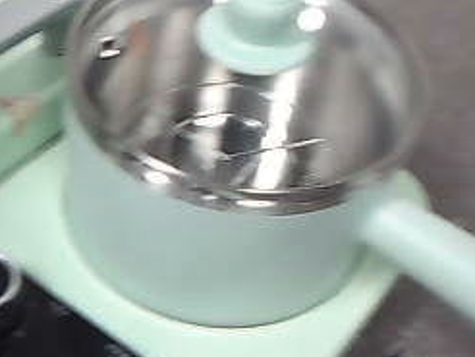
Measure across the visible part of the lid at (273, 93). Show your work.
Actual size ≈ 15.5 cm
Edge pixels: (68, 40), (415, 131)
Apparent size = √((415 - 68)² + (131 - 40)²) = 359 px
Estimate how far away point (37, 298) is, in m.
0.39
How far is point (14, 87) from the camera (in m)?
0.43
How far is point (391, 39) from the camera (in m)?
0.40
